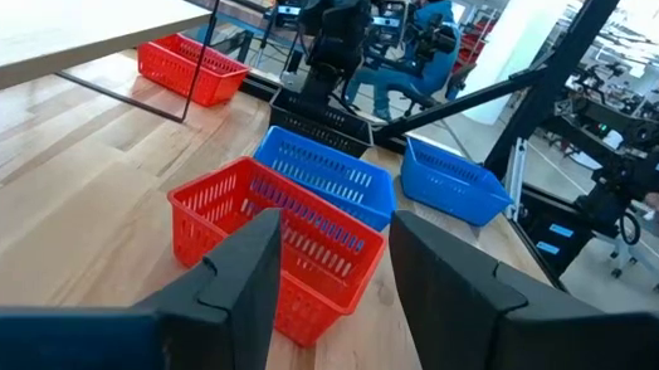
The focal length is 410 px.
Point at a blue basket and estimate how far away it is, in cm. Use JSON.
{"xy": [444, 181], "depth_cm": 58.9}
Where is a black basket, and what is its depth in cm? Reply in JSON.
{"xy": [293, 115], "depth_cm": 59.2}
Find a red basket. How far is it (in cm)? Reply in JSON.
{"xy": [332, 253], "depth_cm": 36.7}
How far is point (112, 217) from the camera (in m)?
0.338
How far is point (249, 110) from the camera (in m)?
0.678
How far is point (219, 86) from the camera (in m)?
0.609
